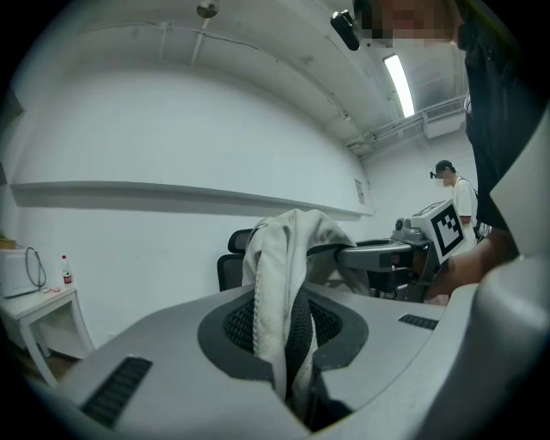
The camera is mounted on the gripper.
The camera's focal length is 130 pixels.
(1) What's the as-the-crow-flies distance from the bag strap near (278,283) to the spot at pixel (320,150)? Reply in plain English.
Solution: Roughly 6.9 ft.
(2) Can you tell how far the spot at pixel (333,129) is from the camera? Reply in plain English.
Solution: Roughly 6.9 ft from the viewpoint.
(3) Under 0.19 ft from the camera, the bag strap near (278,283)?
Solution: No
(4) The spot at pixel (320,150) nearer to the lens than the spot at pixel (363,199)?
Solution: Yes
